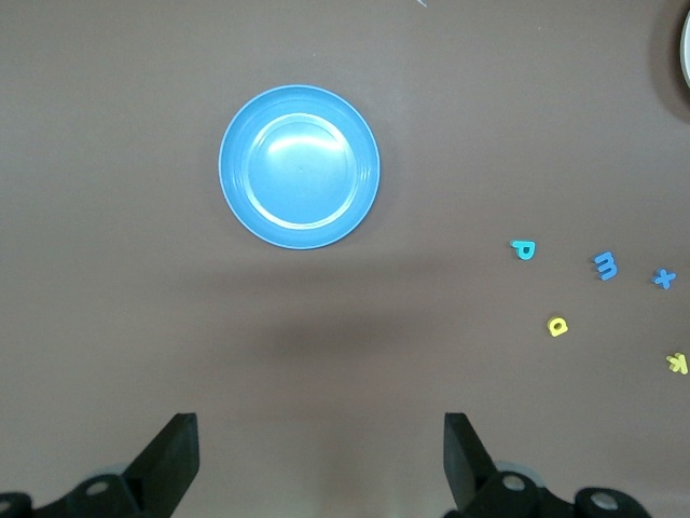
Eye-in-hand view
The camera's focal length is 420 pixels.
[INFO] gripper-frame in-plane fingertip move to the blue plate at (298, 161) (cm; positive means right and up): -5.4, 15.9
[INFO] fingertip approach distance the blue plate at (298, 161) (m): 0.382
